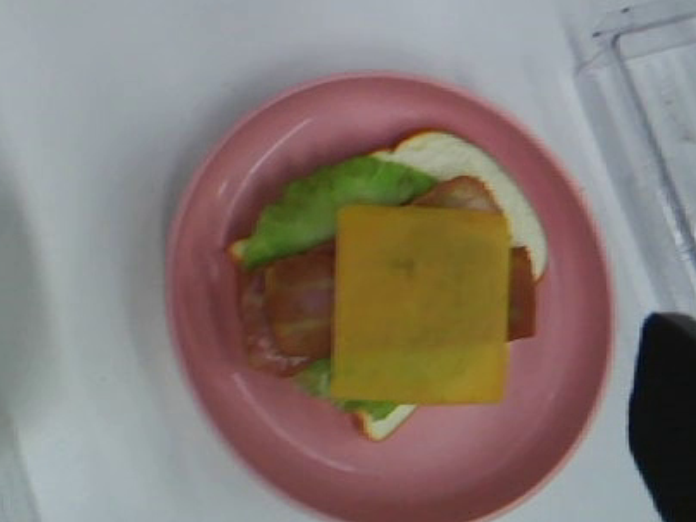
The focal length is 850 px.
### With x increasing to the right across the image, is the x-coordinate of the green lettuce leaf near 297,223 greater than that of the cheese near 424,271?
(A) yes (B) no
B

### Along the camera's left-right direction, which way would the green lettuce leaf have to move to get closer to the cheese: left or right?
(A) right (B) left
A

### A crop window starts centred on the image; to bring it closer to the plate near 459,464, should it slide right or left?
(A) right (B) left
A

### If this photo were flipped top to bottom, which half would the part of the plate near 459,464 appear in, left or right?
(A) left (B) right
B

